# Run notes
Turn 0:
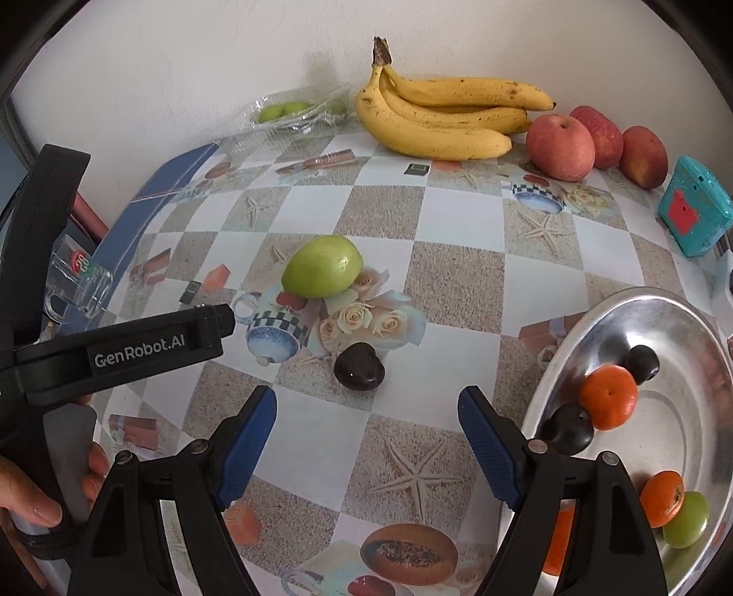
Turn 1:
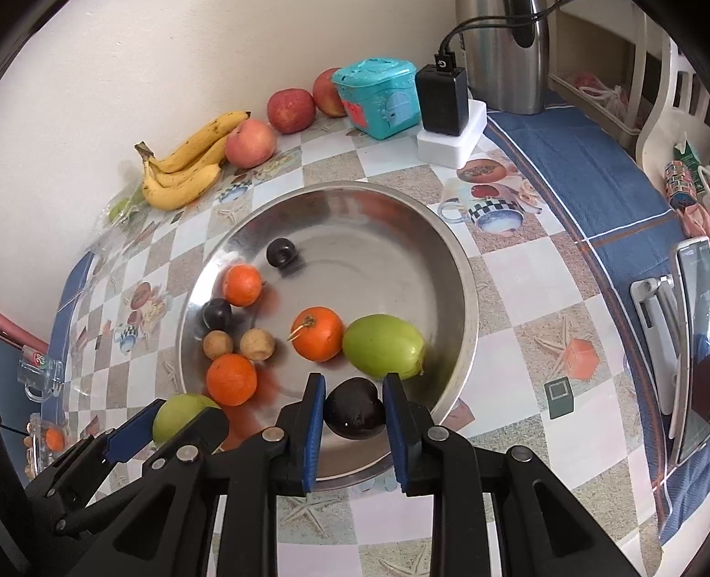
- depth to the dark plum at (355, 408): 10.8 cm
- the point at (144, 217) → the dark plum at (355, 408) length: 56.0 cm
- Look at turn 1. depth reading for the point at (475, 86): 29.2 cm
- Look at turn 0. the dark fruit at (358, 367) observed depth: 14.8 cm
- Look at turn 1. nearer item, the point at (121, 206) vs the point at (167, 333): The point at (167, 333)
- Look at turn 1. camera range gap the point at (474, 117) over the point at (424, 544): 12.9 cm
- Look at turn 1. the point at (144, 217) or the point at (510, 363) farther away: The point at (144, 217)
